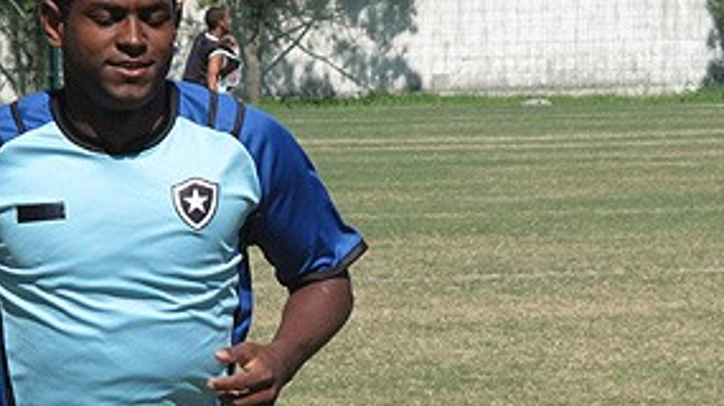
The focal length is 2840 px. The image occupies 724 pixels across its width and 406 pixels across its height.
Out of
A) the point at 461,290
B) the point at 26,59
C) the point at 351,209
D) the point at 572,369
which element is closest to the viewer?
the point at 572,369

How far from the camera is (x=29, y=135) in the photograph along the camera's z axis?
15.7 feet

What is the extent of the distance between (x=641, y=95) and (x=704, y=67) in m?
1.02

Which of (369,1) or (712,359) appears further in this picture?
(369,1)

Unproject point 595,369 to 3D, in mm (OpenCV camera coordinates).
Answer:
(963, 686, 11682)

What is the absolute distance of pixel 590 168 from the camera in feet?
76.4

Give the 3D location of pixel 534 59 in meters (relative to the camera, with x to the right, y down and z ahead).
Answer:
(2.51, -2.09, 41.27)

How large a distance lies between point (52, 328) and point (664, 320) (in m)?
8.55

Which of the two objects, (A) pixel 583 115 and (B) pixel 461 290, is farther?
(A) pixel 583 115

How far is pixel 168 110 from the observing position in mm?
4825

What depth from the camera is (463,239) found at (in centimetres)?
1726

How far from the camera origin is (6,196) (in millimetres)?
4783

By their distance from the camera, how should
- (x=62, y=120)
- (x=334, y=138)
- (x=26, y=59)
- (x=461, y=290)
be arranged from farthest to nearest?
(x=26, y=59)
(x=334, y=138)
(x=461, y=290)
(x=62, y=120)

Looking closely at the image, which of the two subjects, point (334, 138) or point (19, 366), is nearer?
point (19, 366)

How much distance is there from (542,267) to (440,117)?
761 inches

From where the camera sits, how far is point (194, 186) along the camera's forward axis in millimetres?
4750

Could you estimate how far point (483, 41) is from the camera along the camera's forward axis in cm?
4173

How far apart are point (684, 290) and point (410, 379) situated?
9.91 feet

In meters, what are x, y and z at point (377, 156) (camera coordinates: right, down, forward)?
(0.14, -0.43, 25.98)

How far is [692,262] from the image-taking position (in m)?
15.5

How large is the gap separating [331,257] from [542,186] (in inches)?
648

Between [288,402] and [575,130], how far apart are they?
1909cm

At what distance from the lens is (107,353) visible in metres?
4.74
